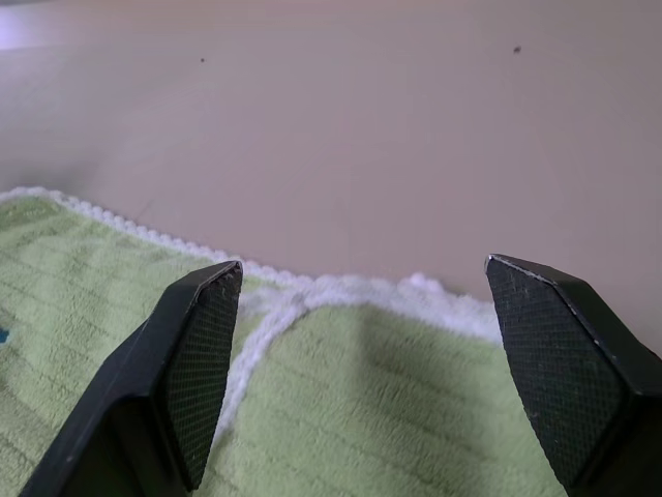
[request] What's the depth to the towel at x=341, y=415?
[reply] The estimated depth of the towel at x=341, y=415 from the camera is 11.8 centimeters.
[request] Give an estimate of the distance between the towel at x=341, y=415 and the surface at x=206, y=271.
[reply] Between the towel at x=341, y=415 and the surface at x=206, y=271, the distance is 6.1 centimeters.
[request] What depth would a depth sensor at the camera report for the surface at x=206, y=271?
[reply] The distance from the camera to the surface at x=206, y=271 comes out to 8.7 centimeters.
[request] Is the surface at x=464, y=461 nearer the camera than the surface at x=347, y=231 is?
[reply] Yes.
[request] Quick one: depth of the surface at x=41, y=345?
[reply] The surface at x=41, y=345 has a depth from the camera of 15.6 centimeters.
